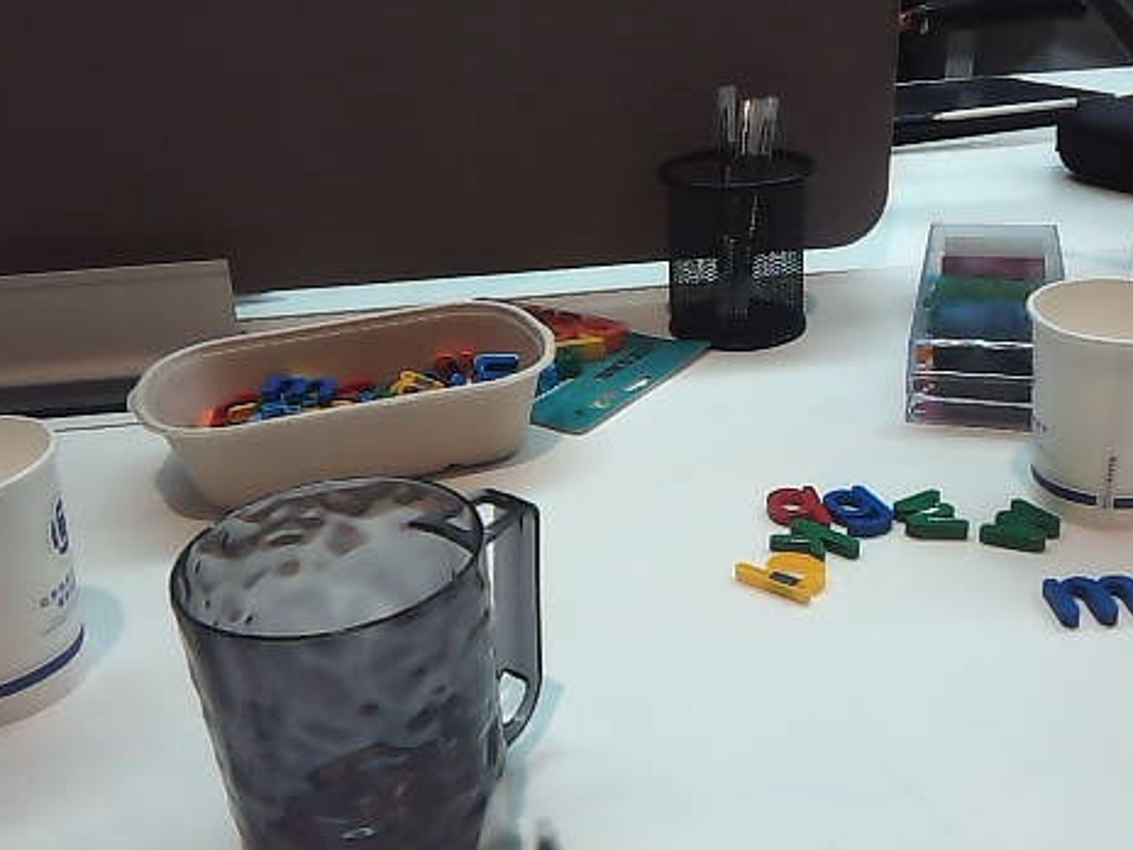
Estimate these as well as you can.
Planning a pinch grasp: is the dark holder narrower than the 7.1 inches finger gap? -> yes
Before I go further, how long is the dark holder, in inches? Number only. -> 4.3
Estimate the distance between the camera and the dark holder. Report lengths in inches. Number only. -> 24.8
